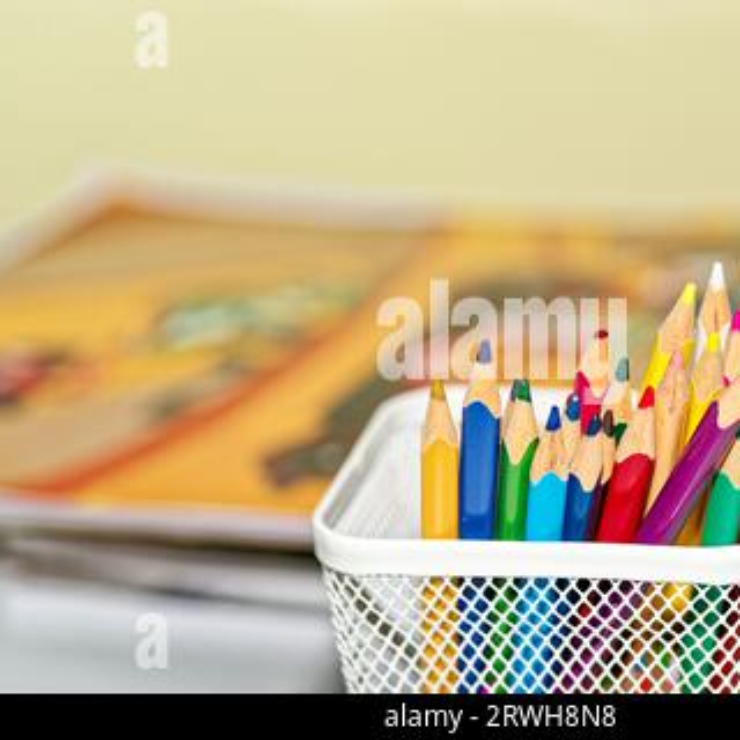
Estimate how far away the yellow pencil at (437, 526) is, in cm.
50.6
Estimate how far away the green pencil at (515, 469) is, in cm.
49.9
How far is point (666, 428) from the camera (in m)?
0.499
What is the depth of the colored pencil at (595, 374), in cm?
50.9
